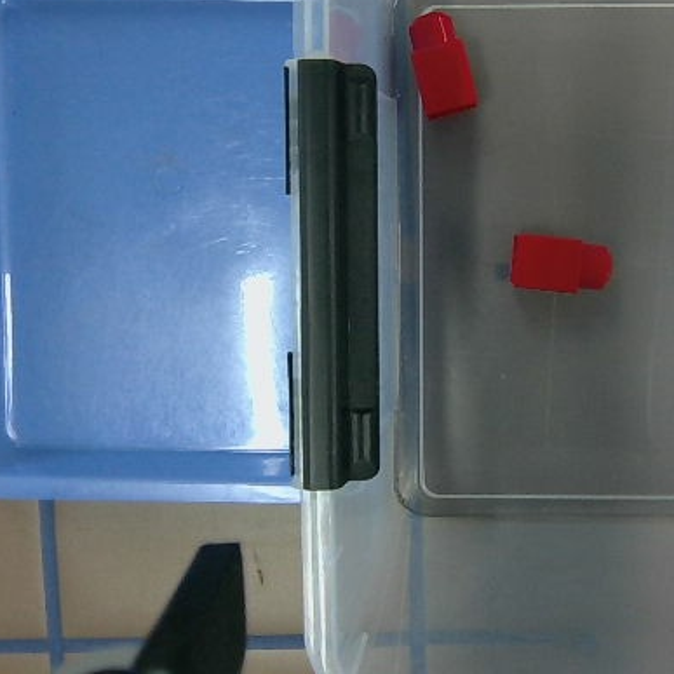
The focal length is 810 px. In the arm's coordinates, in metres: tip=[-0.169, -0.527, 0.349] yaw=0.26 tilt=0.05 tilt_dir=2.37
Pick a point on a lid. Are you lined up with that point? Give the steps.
Lid: pixel (117, 277)
Spot straight below the gripper: (466, 314)
Gap right in the picture ≈ -0.221 m
Gap up in the picture ≈ 0.024 m
Picture right, in the arm's axes = (cos(yaw), sin(yaw)) = (cos(0.26), sin(0.26)) = (0.966, 0.257)
Picture up, in the arm's axes = (-sin(yaw), cos(yaw)) = (-0.257, 0.966)
Move = gap right × picture right + gap up × picture up = -0.221 × (0.966, 0.257) + 0.024 × (-0.257, 0.966) = (-0.220, -0.034) m
New position = tip + move = (-0.169, -0.527) + (-0.220, -0.034) = (-0.389, -0.561) m
Length of the move = √((-0.220)² + (-0.034)²) = 0.223 m
Lined up (within 0.02 m)? 0.223 ≥ 0.02, so no
